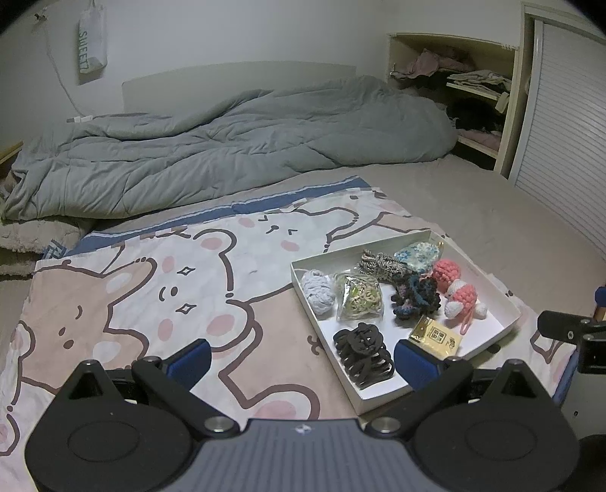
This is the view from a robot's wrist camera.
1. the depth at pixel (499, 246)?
Close to 62cm.
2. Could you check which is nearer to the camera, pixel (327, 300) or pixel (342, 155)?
Pixel (327, 300) is closer.
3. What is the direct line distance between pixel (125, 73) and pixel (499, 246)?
Estimated: 152cm.
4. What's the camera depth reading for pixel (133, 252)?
Estimated at 55cm.
